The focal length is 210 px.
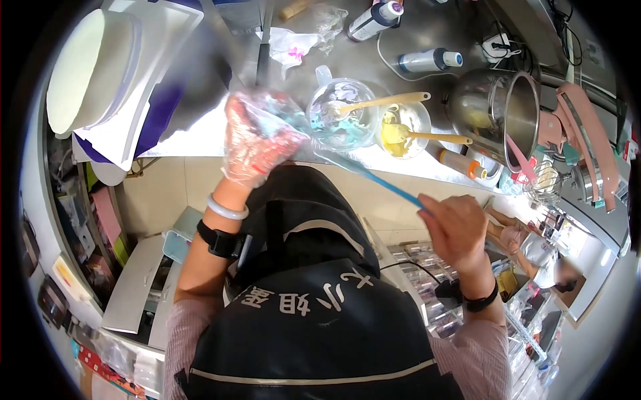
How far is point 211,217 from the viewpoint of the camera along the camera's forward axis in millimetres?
249

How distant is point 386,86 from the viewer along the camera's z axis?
0.371 metres

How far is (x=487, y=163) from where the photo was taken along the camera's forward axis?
522 mm

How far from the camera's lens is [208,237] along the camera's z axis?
0.800 ft

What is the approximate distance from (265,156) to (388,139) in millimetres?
274

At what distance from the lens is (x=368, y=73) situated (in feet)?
1.152

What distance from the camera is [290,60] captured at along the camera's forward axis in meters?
0.284

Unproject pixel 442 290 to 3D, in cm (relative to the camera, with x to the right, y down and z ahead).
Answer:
(18.4, 14.2, 28.7)

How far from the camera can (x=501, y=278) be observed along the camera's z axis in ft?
5.337

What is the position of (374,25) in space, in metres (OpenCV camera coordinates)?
(0.066, -0.281, 0.222)

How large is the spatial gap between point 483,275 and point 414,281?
1334 mm

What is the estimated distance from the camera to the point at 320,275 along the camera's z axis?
0.758 feet

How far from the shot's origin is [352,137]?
0.366m

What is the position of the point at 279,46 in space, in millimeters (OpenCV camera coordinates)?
(-86, -261, 253)
